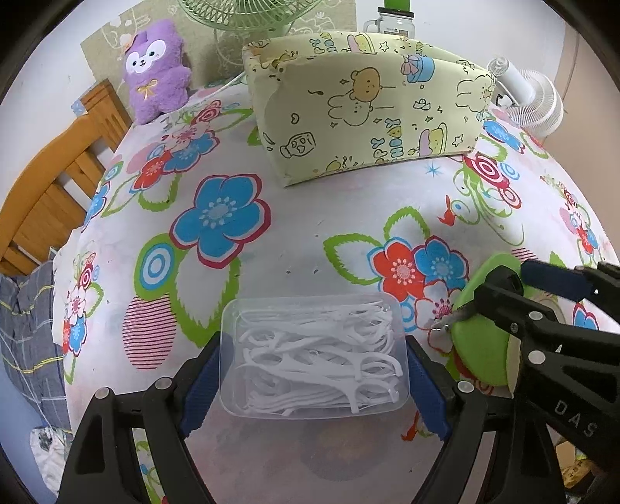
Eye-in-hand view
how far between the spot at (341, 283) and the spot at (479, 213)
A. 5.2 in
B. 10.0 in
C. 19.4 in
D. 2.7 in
A.

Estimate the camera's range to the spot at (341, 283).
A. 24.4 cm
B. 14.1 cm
B.

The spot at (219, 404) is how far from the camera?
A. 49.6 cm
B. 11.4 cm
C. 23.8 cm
B.

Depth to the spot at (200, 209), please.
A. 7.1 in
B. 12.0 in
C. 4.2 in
A.

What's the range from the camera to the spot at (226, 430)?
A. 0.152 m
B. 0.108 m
B.

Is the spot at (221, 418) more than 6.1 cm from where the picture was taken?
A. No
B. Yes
B.

